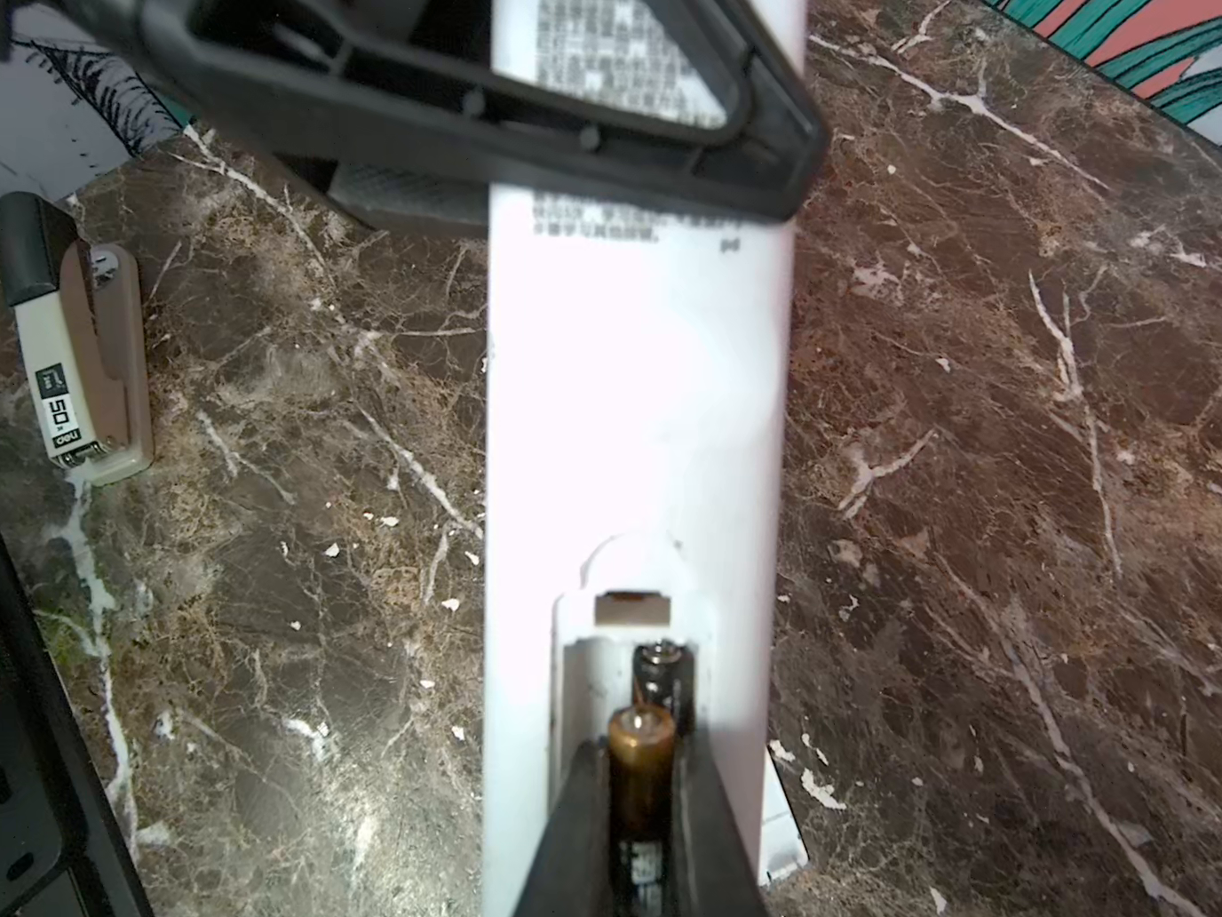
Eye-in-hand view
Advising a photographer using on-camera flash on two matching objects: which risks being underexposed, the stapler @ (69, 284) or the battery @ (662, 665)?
the stapler
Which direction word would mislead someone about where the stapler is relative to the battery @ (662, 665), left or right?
right
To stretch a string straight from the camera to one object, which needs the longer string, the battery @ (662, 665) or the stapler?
the stapler
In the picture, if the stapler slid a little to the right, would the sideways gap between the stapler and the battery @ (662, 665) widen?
no
